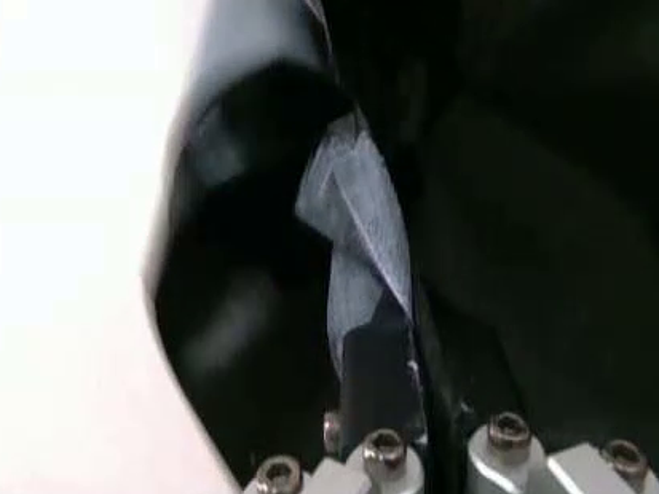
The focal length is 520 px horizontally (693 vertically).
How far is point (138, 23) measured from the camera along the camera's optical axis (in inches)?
12.74

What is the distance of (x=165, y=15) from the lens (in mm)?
315

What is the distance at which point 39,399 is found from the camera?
476mm

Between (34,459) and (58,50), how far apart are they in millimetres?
320

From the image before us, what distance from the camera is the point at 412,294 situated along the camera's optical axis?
0.391ft

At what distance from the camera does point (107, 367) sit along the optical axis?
1.409 feet

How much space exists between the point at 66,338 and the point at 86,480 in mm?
123

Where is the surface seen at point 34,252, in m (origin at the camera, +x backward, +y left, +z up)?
(-0.418, 0.232, -0.004)

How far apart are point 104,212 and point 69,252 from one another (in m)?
0.050

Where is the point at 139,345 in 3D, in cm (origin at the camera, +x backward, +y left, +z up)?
(-40.8, 14.8, -5.8)

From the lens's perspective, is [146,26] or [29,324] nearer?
[146,26]

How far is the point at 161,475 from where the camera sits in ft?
1.472

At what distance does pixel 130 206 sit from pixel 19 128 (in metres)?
0.093

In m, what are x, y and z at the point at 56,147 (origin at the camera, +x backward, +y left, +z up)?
(-0.377, 0.191, 0.052)

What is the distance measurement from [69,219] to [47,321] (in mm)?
88

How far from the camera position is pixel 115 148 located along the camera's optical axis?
0.359 m

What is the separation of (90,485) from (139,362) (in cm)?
15.0

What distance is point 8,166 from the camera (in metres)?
0.399

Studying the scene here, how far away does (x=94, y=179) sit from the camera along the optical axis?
1.225 feet
